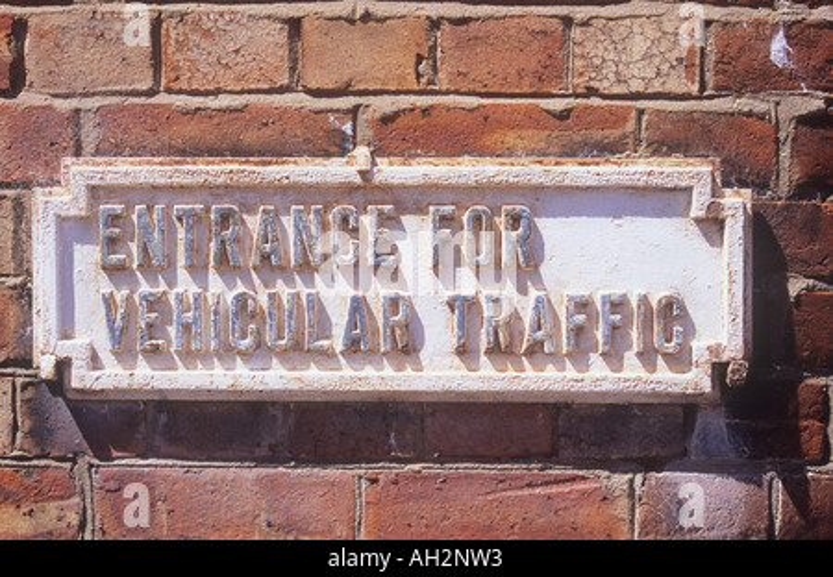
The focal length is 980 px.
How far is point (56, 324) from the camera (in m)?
0.81
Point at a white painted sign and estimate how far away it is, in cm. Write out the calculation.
Pixel: (389, 278)
Edges: (39, 278), (745, 278)
Apparent size = 745 - 39 = 706 px
Actual size ≈ 57.7 cm
Depth = focal length × actual size / apparent size = 980 × 57.7 / 706 = 80.1 cm
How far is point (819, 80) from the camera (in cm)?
80.7
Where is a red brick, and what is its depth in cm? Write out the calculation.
Pixel: (495, 505)
Edges: (365, 505), (626, 507)
Apparent size = √((626 - 365)² + (507 - 505)²) = 261 px
Actual size ≈ 21.8 cm
Depth = focal length × actual size / apparent size = 980 × 21.8 / 261 = 81.9 cm
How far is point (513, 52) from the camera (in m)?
0.81
